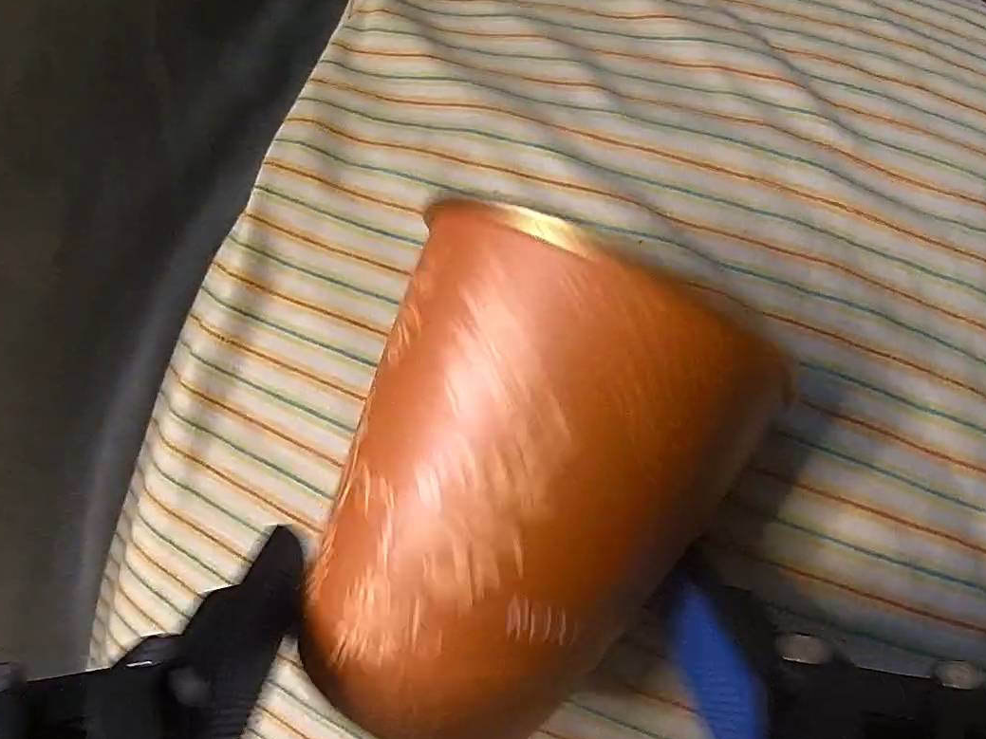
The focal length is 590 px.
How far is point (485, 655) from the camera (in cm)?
7.7
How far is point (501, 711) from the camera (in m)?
0.081
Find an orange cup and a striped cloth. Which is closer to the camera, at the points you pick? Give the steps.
Orange cup: pixel (529, 480), depth ≈ 7.3 cm
Striped cloth: pixel (916, 176), depth ≈ 12.0 cm
Comparison: 7.3 < 12.0
Closer to the camera: orange cup
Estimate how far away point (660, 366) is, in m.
0.069
